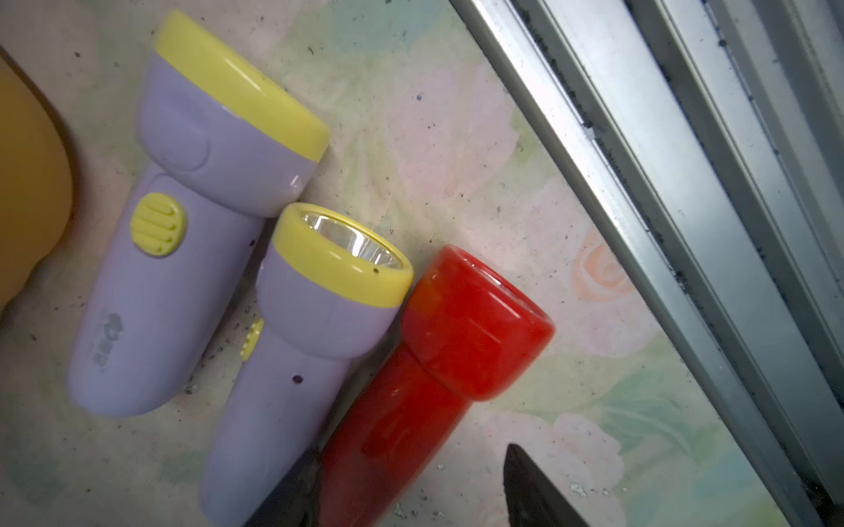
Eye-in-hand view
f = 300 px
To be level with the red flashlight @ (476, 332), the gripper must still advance 0.008 m.
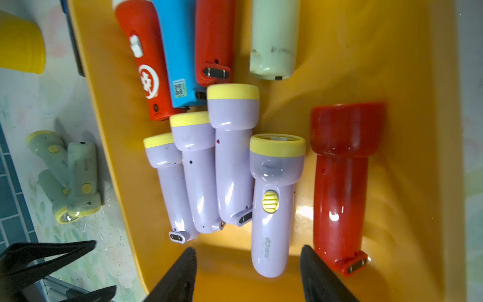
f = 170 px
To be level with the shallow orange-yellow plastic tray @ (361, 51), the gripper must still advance 0.090 m.
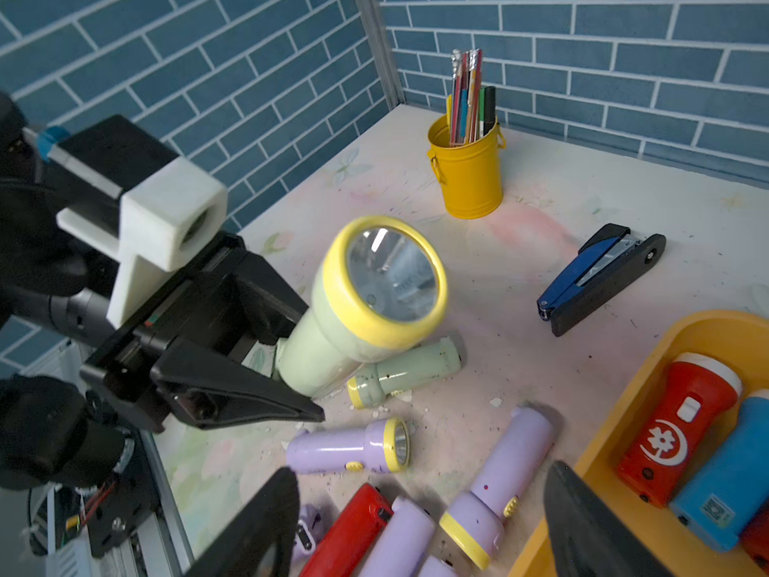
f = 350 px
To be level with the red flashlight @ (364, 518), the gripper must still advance 0.118 m.
